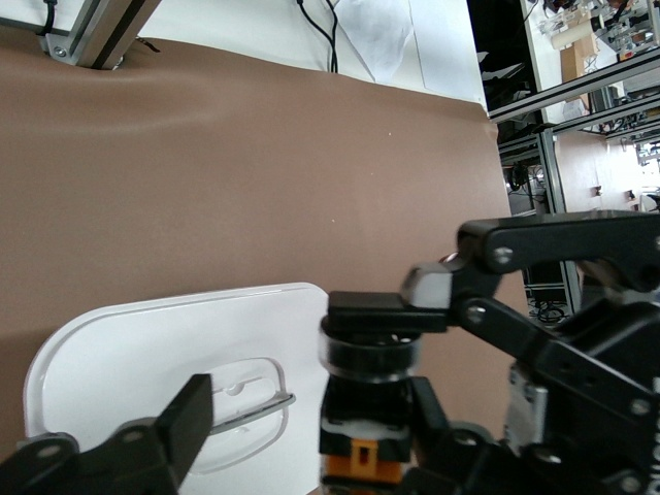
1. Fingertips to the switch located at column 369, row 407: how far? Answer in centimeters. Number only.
2.9
